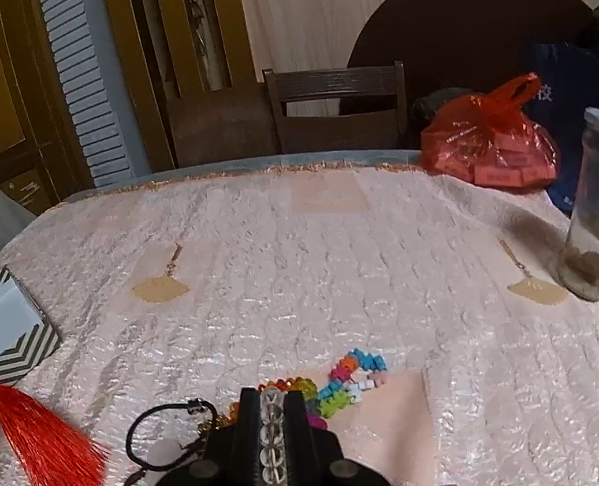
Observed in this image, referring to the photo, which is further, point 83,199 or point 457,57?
point 457,57

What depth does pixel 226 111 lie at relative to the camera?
41.07 inches

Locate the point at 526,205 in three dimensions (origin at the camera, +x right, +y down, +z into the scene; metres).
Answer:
(0.318, -0.067, 0.424)

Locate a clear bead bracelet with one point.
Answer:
(273, 445)

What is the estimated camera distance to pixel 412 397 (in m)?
0.210

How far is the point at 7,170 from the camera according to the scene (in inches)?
41.69

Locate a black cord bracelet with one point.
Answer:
[160,434]

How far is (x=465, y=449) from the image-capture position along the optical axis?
17.1 centimetres

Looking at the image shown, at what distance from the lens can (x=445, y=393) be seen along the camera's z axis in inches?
8.18

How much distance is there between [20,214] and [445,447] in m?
1.244

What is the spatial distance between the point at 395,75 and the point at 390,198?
628 mm

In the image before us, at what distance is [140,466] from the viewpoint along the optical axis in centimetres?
17.7

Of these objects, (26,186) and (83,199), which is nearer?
(83,199)

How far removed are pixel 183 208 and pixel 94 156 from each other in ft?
3.037

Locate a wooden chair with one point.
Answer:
(339, 99)

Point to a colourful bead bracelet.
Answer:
(351, 376)

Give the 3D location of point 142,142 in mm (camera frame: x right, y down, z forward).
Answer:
(-602, -423, 1273)

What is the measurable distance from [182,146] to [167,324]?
950 mm

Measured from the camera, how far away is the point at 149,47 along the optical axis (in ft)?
3.321

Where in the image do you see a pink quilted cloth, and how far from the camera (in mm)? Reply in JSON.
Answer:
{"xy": [339, 272], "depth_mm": 339}

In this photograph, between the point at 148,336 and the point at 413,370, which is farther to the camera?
the point at 148,336

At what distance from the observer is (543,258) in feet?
1.080

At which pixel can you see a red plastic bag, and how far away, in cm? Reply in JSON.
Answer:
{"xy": [490, 145], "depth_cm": 45.7}
